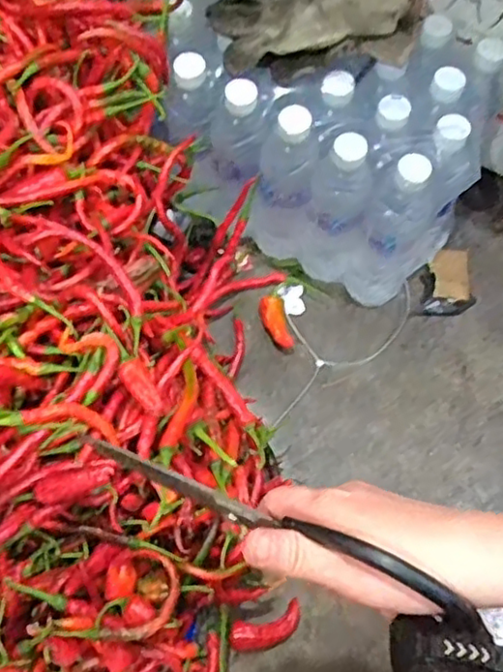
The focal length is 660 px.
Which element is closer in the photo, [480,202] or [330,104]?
[330,104]

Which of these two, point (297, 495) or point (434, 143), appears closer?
point (297, 495)

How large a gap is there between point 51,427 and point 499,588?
1.097 feet

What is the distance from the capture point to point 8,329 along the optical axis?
55.7 cm

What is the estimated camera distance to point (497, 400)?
0.766 metres

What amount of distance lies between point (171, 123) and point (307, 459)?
0.388m

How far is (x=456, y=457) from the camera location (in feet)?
2.433

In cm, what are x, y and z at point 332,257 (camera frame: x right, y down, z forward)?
(9.5, -9.2, 78.2)

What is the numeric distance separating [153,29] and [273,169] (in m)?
0.181

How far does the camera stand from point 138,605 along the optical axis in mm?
527

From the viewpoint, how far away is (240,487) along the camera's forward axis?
0.582 meters

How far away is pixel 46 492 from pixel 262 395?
1.055 feet

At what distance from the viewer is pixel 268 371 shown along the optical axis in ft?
2.521

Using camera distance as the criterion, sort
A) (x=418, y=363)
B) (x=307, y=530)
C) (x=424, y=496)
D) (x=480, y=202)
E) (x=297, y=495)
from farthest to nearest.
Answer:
(x=480, y=202)
(x=418, y=363)
(x=424, y=496)
(x=297, y=495)
(x=307, y=530)

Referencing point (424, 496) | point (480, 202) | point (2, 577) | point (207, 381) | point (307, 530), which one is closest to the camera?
point (307, 530)

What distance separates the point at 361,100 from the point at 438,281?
0.765 feet

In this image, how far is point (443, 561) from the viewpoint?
0.967ft

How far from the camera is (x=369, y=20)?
0.643m

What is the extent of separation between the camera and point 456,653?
58.7 centimetres

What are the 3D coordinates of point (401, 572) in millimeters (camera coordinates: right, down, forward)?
(66, 104, 286)

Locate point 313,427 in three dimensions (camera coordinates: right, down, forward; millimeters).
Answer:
(70, 103, 736)

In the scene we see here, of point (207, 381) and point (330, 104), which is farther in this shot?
point (330, 104)

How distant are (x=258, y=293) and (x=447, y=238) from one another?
9.09 inches
